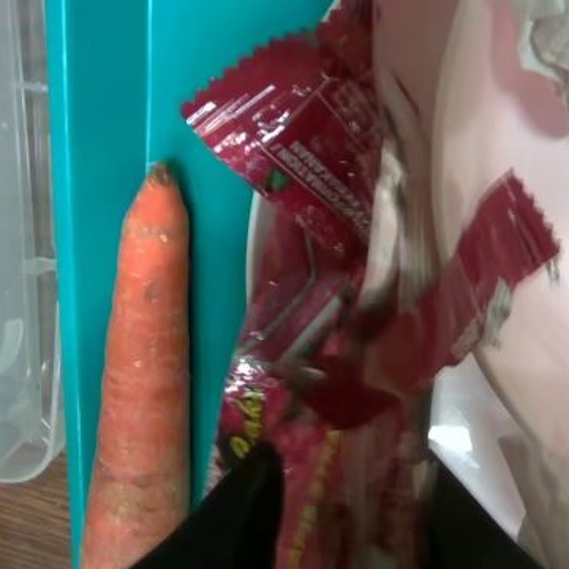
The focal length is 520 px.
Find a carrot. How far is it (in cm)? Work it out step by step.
Pixel: (138, 500)
Edges: (107, 364), (187, 374)
Apparent size = √((187 − 107)² + (374 − 364)²) = 81 px
Real size ≈ 2.0 cm
Depth = focal length × real size ÷ apparent size = 520 × 2.0 ÷ 81 = 12.8 cm
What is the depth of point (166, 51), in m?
0.119
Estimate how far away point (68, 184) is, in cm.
12.2
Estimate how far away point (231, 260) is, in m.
0.133
